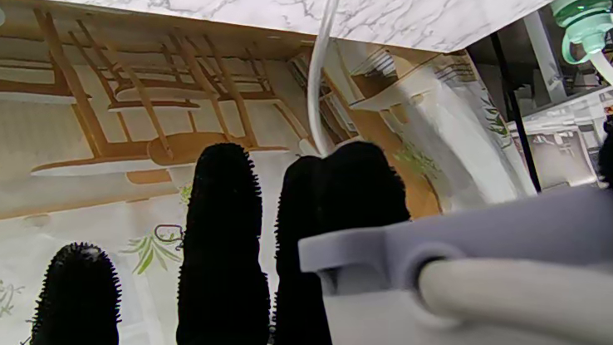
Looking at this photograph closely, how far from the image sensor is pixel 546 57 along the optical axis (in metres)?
2.154

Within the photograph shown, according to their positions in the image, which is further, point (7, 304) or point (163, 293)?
point (163, 293)

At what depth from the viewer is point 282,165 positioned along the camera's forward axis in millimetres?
847

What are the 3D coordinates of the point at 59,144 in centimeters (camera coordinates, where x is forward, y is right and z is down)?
(62.7, -33.4, -3.8)

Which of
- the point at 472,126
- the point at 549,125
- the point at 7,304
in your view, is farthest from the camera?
the point at 549,125

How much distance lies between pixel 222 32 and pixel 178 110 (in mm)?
297

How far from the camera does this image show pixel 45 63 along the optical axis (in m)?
0.692

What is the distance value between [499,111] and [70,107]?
3.636 feet

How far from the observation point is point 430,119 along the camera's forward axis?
1269mm

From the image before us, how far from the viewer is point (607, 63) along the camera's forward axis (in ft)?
2.677

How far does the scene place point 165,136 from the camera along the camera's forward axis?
2.399ft

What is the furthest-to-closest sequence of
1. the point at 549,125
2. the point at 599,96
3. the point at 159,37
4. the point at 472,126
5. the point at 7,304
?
the point at 549,125
the point at 599,96
the point at 472,126
the point at 159,37
the point at 7,304

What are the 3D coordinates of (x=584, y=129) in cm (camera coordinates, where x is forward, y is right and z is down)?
(298.1, 187.8, -29.2)

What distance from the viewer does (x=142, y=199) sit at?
650 millimetres

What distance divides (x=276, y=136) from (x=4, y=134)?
1.430ft

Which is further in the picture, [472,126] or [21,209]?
[472,126]

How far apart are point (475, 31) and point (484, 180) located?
0.546 meters

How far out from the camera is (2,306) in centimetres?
50.5

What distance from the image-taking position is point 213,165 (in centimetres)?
11.3

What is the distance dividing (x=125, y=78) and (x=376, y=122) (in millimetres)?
606

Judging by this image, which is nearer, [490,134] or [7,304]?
[7,304]

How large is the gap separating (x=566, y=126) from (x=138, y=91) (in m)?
2.868

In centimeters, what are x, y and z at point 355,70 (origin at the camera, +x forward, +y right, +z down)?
(123.1, 13.4, -27.8)
